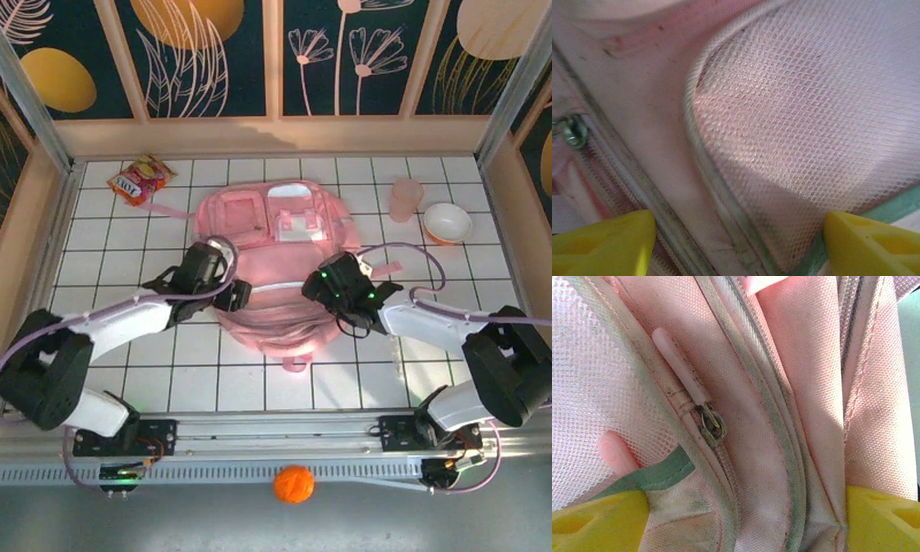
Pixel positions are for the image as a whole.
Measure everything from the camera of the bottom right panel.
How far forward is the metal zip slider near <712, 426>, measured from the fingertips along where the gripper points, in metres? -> Approx. 0.007 metres.
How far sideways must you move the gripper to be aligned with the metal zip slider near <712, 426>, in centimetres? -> 1.1 centimetres left.
